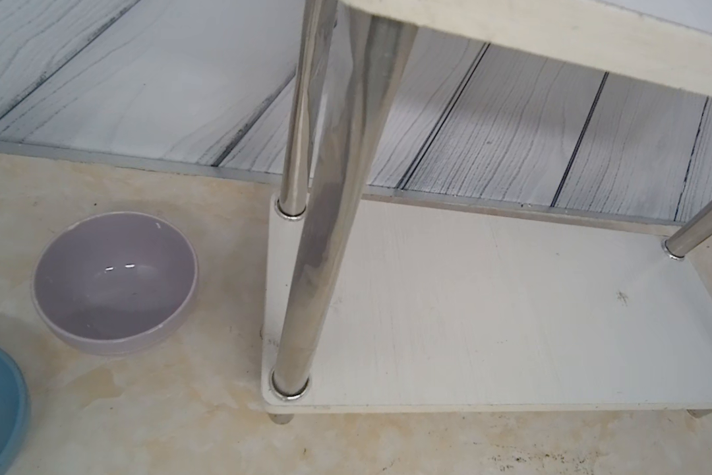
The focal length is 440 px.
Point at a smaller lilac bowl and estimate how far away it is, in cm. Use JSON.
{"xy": [115, 274], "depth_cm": 37.6}
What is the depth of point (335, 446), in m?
0.370
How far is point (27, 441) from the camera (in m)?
0.317
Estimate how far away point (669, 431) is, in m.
0.467
